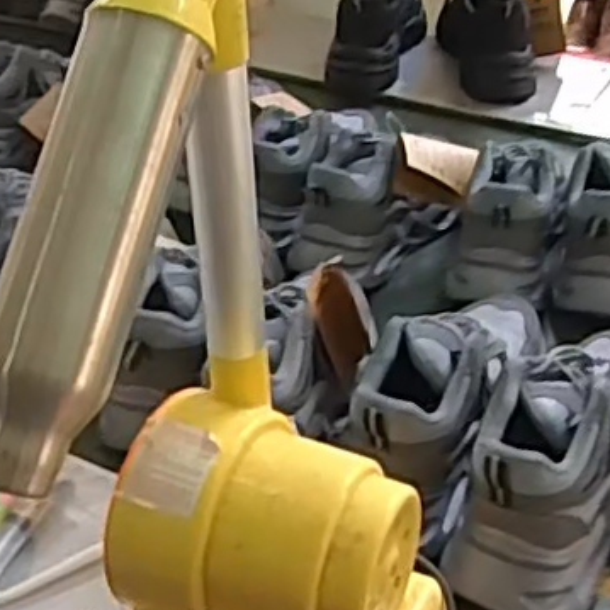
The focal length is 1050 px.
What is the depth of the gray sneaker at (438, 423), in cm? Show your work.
Opposite edges: (538, 318), (423, 542)
Physical size parallel to the image plane ≈ 21.1 cm
Size in pixels = √((538 − 423)² + (542 − 318)²) = 252 px
Depth = focal length × physical size ÷ size in pixels = 1050 × 21.1 ÷ 252 = 87.9 cm
